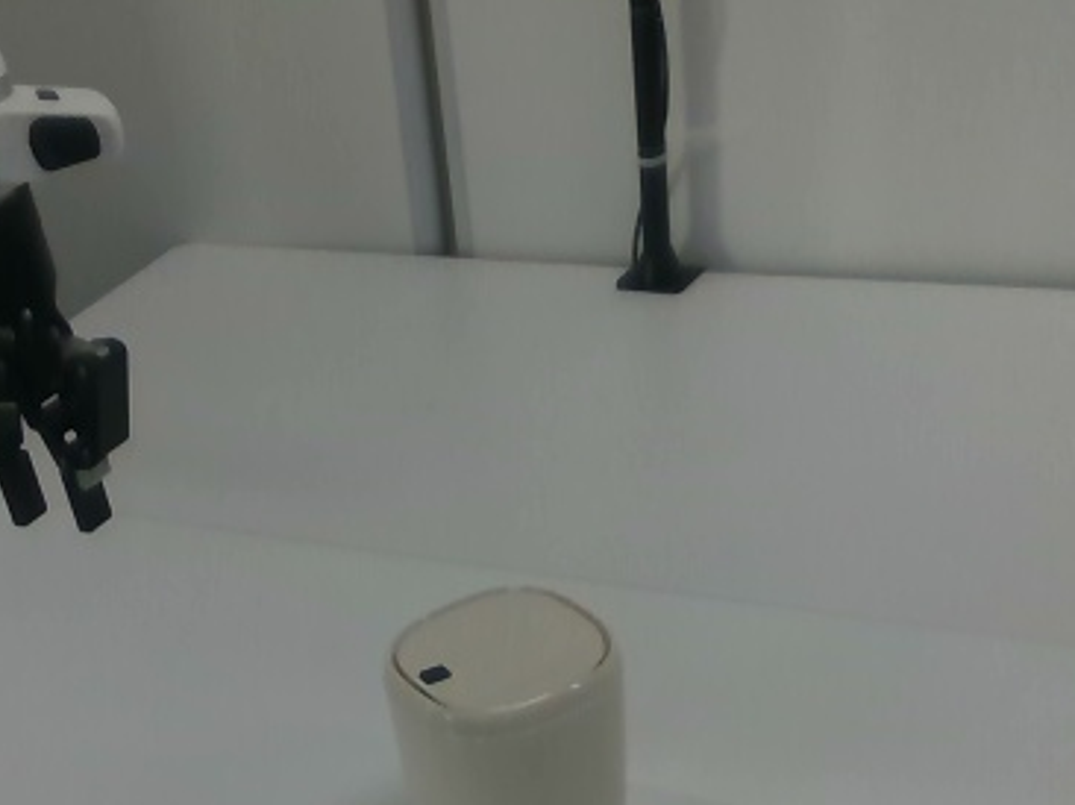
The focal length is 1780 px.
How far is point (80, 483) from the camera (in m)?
0.922
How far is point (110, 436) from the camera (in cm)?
90.5
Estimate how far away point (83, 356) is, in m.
0.866
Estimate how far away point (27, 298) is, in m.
0.866
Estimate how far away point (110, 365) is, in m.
0.878
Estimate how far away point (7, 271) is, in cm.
85.5
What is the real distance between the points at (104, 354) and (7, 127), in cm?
11.4
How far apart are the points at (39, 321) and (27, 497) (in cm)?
11.9
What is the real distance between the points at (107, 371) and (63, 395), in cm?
5.1
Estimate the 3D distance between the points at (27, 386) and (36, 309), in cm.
4.0
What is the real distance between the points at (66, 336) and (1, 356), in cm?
3.4
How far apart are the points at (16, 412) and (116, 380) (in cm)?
8.2
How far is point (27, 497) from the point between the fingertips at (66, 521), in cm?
2.5
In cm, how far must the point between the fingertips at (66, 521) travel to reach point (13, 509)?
2.9
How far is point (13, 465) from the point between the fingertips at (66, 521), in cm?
4.0
